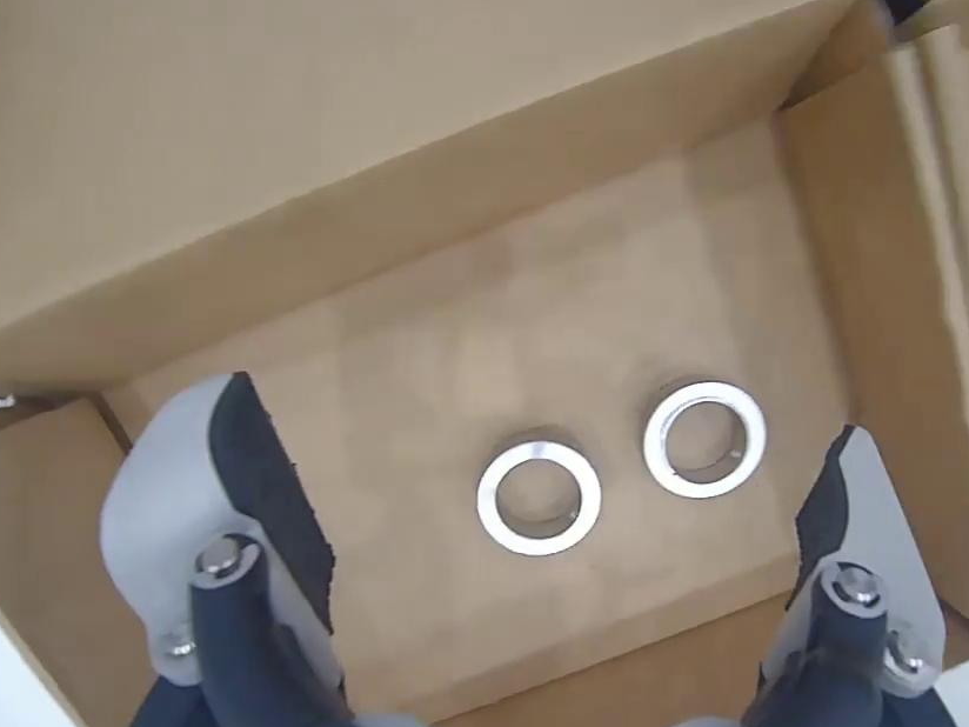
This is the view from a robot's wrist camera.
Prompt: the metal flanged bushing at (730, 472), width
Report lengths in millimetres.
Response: Best guess: 51 millimetres.

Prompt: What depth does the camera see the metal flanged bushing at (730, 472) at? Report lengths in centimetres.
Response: It's 23.2 centimetres away.

